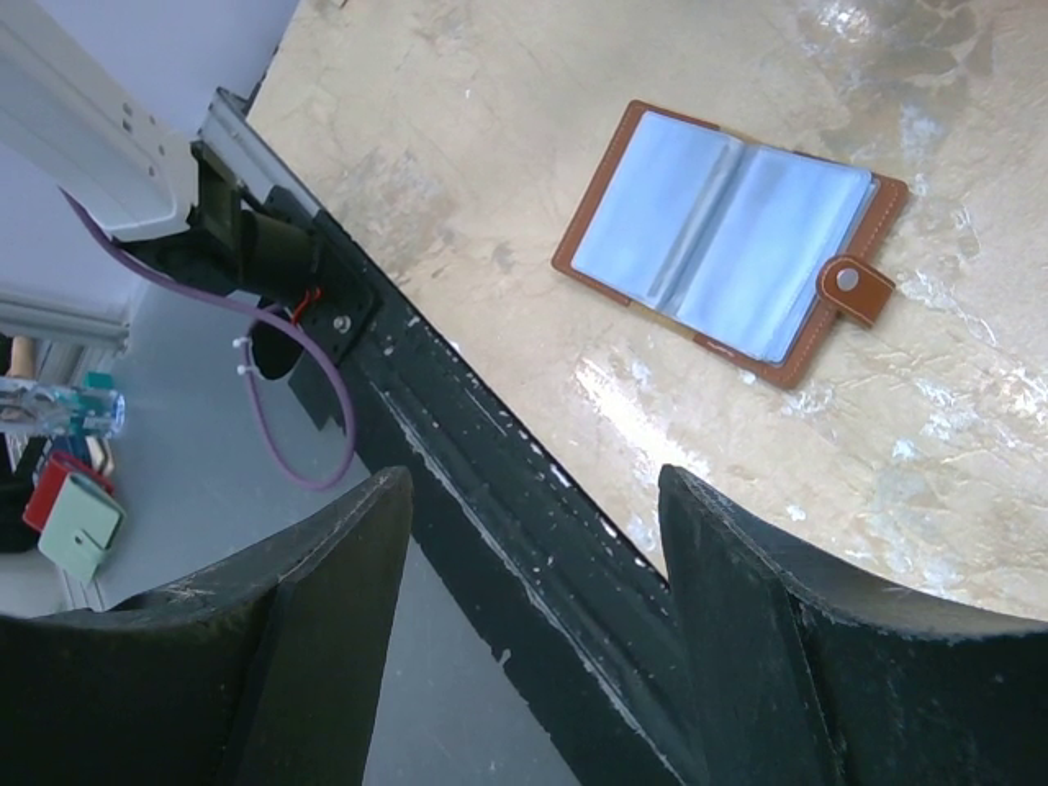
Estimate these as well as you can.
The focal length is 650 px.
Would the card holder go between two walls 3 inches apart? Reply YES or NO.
NO
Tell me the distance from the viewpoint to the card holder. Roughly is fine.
13 inches
